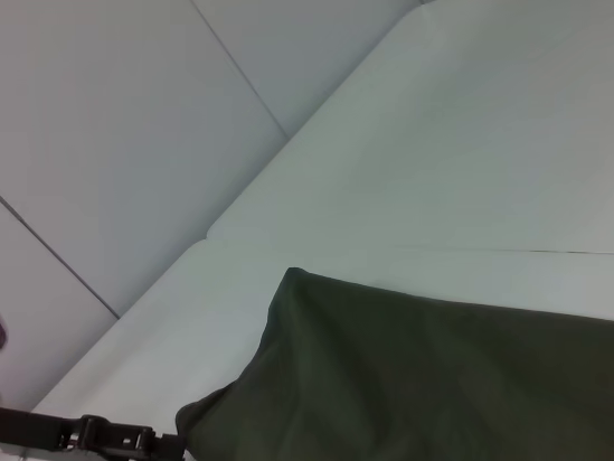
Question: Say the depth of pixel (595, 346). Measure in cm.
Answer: 43.1 centimetres

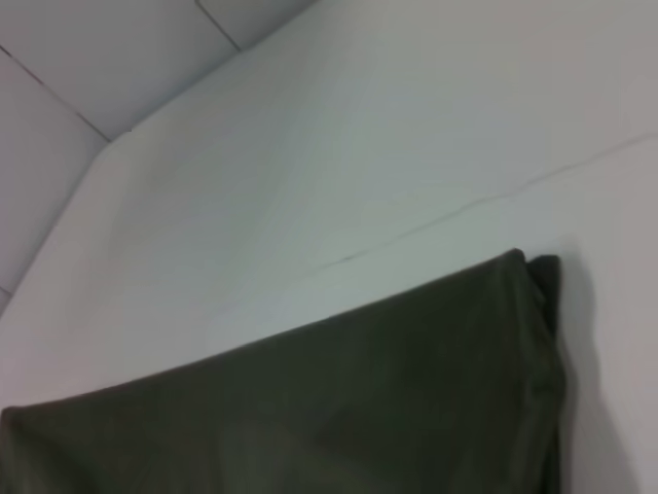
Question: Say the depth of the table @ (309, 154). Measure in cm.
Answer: 64.2 centimetres

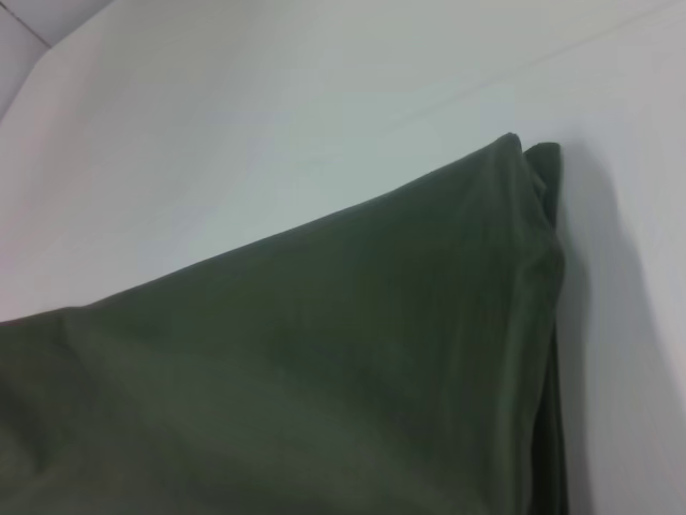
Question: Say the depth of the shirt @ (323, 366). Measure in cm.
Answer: 32.3 centimetres

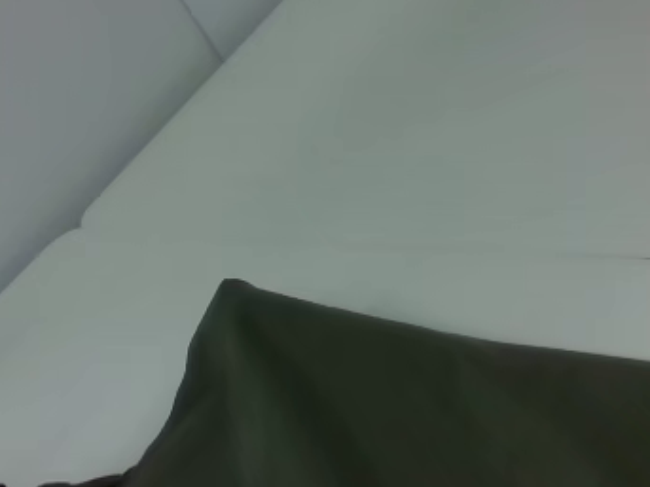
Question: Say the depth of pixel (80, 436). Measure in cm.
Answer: 69.7 centimetres

